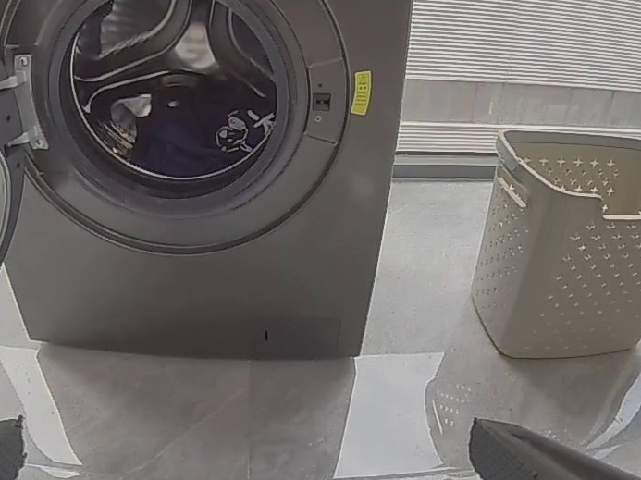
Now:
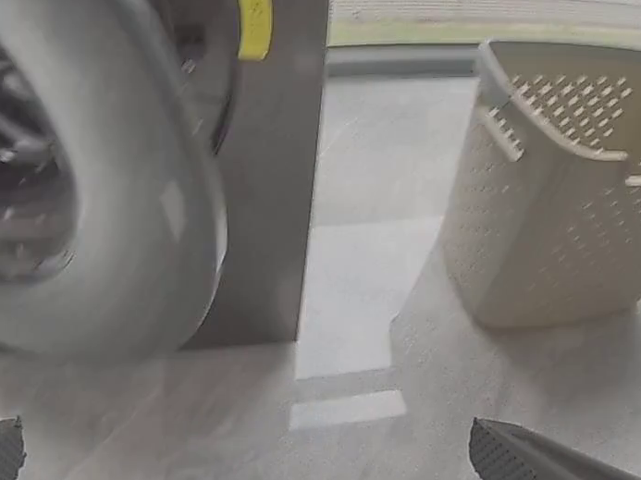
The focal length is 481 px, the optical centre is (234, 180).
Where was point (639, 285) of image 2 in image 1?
[635, 325]
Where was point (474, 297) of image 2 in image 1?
[498, 331]
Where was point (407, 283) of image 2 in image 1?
[444, 325]
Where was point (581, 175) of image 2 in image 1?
[569, 211]
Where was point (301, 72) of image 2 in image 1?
[383, 127]
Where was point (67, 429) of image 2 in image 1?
[166, 412]
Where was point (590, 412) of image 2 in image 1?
[597, 424]
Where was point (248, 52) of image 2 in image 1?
[355, 109]
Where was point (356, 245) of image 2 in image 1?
[403, 297]
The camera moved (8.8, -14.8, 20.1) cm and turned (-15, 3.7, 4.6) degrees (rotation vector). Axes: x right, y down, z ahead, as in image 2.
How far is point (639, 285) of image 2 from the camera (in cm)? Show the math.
Same point in image 1: (635, 325)
Lens distortion: too large to triangulate
Depth ≈ 58.5 cm
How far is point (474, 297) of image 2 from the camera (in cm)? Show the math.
Same point in image 1: (498, 331)
Lens distortion: too large to triangulate
Depth ≈ 64.4 cm
